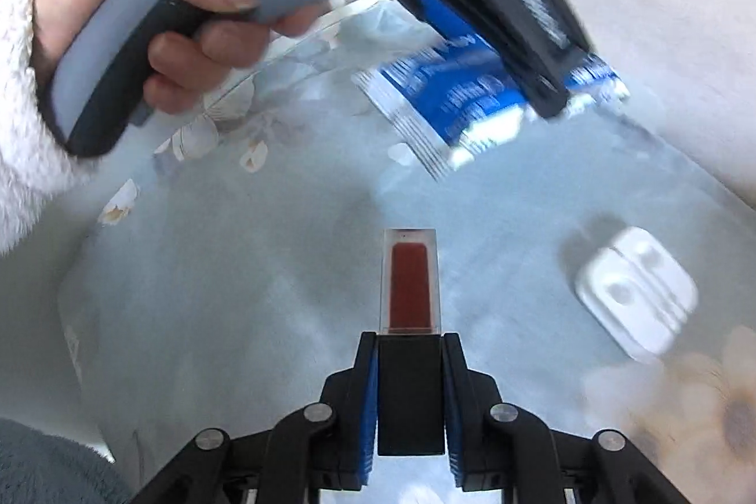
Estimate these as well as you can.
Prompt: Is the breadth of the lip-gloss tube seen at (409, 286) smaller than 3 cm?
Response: yes

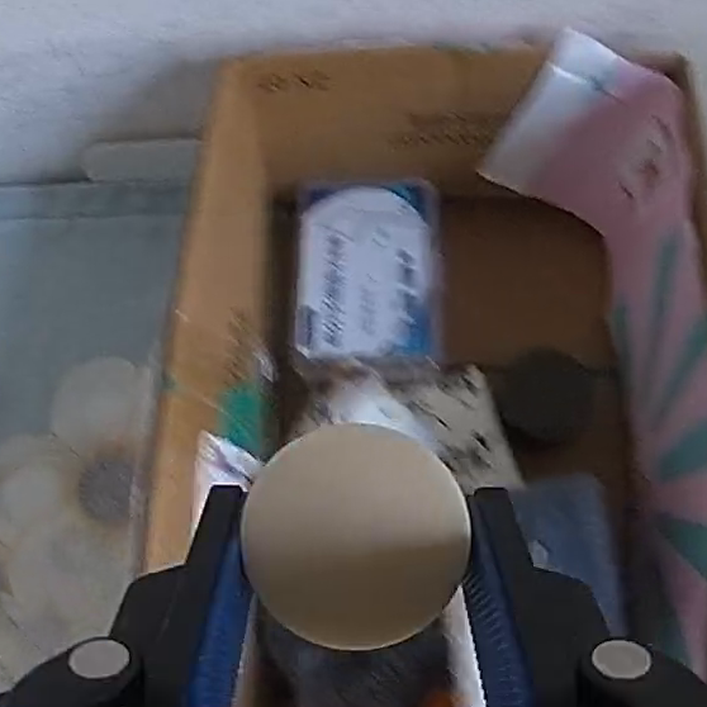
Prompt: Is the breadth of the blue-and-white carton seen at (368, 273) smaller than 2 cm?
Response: no

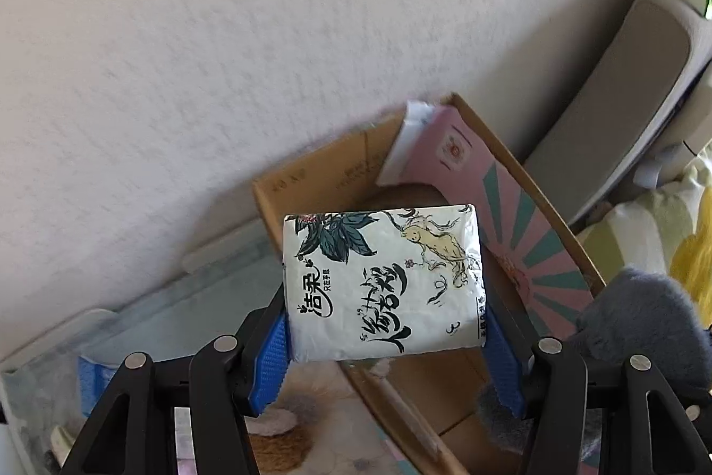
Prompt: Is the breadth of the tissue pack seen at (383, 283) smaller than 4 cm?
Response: no

